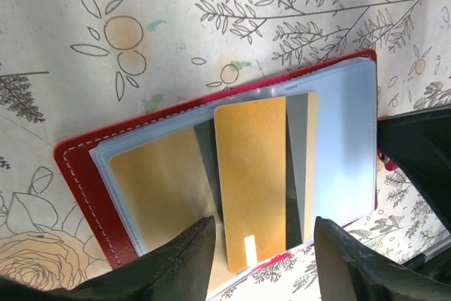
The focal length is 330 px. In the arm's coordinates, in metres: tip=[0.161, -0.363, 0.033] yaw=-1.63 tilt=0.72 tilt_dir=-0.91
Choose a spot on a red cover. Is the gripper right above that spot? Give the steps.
Red cover: at (72, 155)
Where the gripper would land: (251, 214)
Gap right in the image ≈ -0.068 m
Gap up in the image ≈ 0.041 m
Image right, in the arm's axes = (cos(yaw), sin(yaw)) = (cos(-1.63), sin(-1.63)) = (-0.059, -0.998)
Image up, in the arm's axes = (-sin(yaw), cos(yaw)) = (0.998, -0.059)
Move = gap right · image right + gap up · image up = -0.068 · (-0.059, -0.998) + 0.041 · (0.998, -0.059) = (0.045, 0.065) m
Target = tip + move = (0.161, -0.363) + (0.045, 0.065) = (0.206, -0.298) m
Distance to move = √(0.045² + 0.065²) = 0.079 m
Lined up (within 0.02 m)? 0.079 ≥ 0.02, so no
